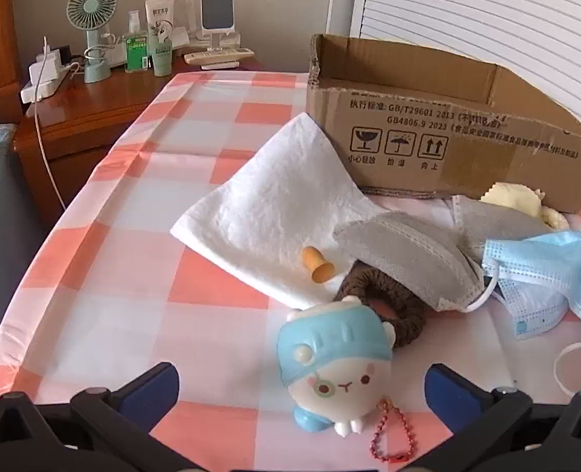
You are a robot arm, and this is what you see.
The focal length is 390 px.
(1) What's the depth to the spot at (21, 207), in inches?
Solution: I'd estimate 20.4 inches.
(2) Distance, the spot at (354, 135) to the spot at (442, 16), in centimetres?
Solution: Straight line: 62.7 centimetres.
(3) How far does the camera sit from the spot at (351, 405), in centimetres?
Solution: Maybe 13.0 centimetres.
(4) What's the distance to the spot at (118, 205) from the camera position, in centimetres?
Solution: Roughly 25.1 centimetres.
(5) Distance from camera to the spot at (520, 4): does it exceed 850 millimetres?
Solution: nope
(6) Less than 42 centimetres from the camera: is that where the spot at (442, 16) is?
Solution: nope
